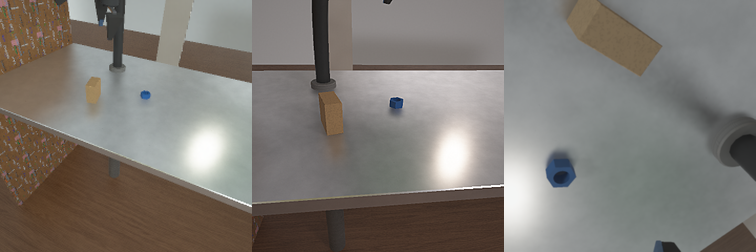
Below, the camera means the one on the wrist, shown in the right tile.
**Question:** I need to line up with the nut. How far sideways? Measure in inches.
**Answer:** left: 1.2

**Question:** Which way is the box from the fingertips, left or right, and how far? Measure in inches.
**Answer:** right: 1.4

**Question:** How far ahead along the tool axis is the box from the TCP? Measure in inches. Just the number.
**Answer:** 8.6

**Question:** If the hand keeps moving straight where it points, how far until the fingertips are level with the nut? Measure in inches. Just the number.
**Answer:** 10.3

